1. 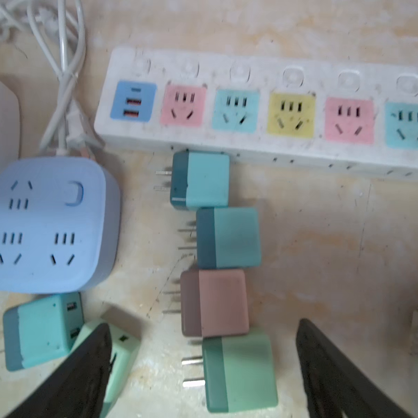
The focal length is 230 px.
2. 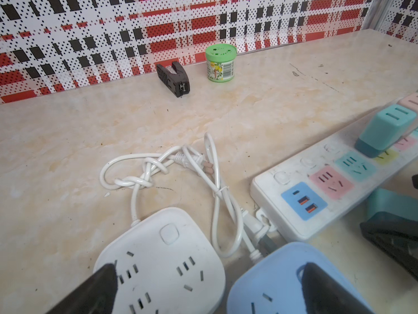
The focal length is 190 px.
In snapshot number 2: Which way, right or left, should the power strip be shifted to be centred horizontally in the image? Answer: Left.
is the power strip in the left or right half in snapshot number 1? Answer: Right.
